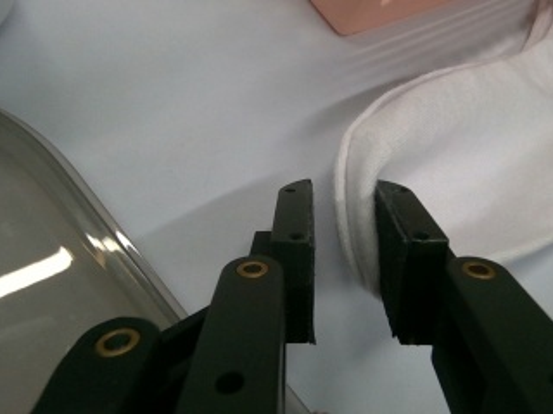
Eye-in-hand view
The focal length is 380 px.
Which lies at the greater depth: the spot at (11, 43) or the spot at (476, 156)?
(A) the spot at (11, 43)
(B) the spot at (476, 156)
B
distance from the spot at (11, 43) to the spot at (510, 233)?
(A) 93.3 centimetres
(B) 29.8 centimetres
(C) 52.7 centimetres
(D) 16.8 centimetres
D
Measure the straight-line distance from the spot at (476, 156) to the spot at (146, 69).
(A) 3.6 centimetres
(B) 6.6 centimetres
(C) 12.2 centimetres
(D) 22.5 centimetres
C
